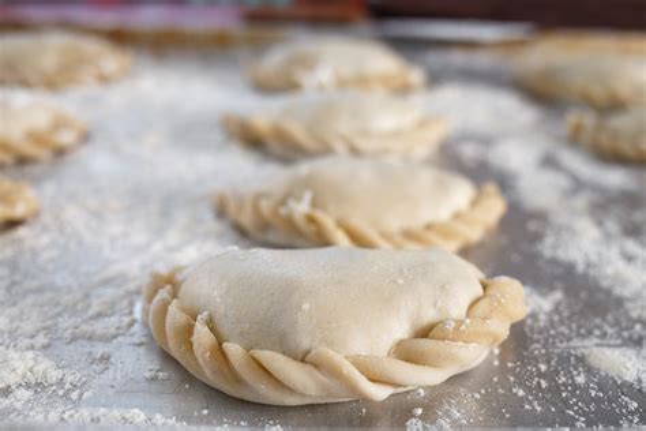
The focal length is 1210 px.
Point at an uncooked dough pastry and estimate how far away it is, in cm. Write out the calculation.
Location: (329, 321)
Edges: (149, 323), (525, 313)
Span in pixels = √((525 − 149)² + (323 − 313)²) = 376 px
True span ≈ 12.8 cm
Distance from the camera = focal length × true span / span in pixels = 1210 × 12.8 / 376 = 41.2 cm
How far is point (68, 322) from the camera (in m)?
0.45
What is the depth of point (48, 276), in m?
0.49
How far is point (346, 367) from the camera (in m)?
0.39
